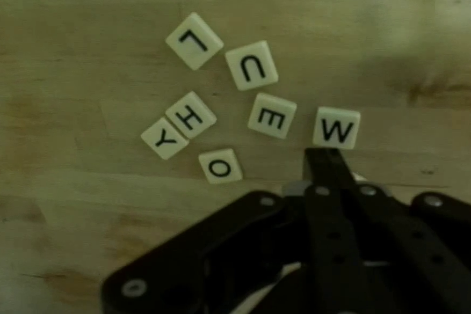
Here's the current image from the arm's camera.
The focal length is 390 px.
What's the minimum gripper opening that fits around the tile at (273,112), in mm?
approx. 19 millimetres
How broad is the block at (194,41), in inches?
approx. 0.7 inches
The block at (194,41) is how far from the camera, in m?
approx. 0.169 metres
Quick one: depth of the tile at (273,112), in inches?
approx. 7.0 inches
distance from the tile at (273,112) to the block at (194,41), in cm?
approx. 4.7 centimetres
